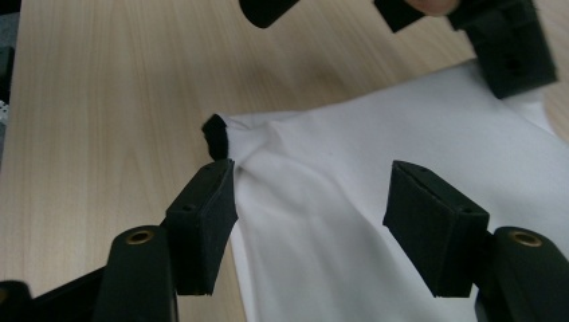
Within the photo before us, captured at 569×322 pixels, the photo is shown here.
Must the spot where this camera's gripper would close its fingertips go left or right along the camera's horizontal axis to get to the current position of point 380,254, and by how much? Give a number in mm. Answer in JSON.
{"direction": "right", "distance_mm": 33}

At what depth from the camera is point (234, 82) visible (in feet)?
0.56

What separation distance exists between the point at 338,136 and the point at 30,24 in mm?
217

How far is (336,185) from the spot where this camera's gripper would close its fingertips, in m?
0.03

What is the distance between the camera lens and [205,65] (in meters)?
0.18

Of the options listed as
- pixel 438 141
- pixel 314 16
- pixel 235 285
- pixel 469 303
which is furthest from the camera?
pixel 314 16

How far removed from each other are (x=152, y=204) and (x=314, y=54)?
127mm

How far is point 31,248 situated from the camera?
13.0 centimetres

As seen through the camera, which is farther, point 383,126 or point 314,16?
point 314,16

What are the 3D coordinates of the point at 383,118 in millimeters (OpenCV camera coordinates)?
(55, -23, 160)

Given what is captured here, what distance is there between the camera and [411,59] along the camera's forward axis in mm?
180

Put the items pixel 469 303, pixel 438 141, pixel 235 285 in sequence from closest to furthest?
pixel 469 303 < pixel 235 285 < pixel 438 141

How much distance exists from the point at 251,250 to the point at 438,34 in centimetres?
18.0

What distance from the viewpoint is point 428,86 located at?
0.17 m

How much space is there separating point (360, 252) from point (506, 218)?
7.3 cm

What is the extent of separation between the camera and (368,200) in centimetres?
13.8

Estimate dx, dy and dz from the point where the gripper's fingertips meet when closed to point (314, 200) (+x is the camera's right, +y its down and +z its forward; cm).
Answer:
(0.6, 1.2, 2.6)

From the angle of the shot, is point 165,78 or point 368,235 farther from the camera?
point 165,78

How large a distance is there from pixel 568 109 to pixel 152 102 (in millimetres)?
234

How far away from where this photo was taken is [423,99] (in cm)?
16.6

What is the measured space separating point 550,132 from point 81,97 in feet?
0.85

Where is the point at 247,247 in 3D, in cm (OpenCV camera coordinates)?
(-1.6, 3.8, 12.9)

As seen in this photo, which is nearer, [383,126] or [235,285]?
[235,285]

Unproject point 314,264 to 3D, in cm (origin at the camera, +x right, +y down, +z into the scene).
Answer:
(1.3, 4.5, 12.5)

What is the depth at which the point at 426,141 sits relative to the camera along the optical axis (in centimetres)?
15.4

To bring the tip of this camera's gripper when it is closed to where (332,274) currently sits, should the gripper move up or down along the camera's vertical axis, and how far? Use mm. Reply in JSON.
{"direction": "down", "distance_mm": 41}

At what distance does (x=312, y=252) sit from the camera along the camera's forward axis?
12.7 cm
